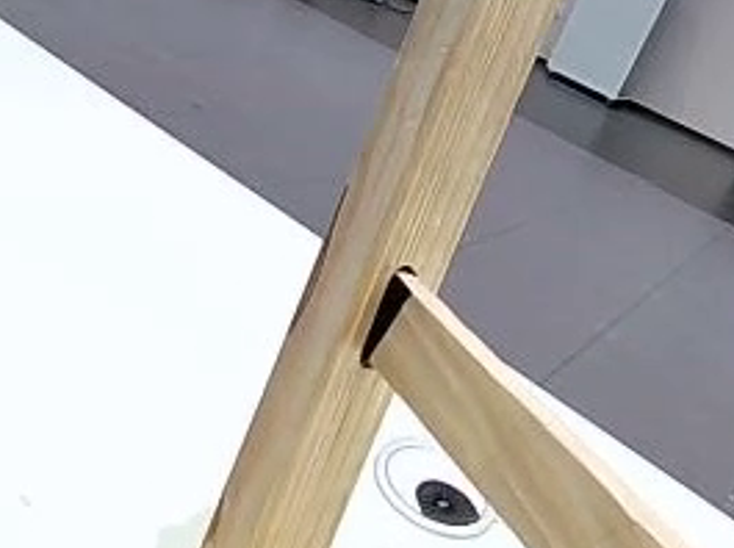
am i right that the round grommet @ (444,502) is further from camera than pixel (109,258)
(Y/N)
N
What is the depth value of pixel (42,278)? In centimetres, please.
41.3 cm
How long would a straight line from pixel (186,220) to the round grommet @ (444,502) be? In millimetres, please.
246 mm
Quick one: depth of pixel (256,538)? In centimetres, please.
23.3 cm
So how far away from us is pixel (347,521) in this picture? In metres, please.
0.343 m
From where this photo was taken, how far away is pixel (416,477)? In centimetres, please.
38.3 cm
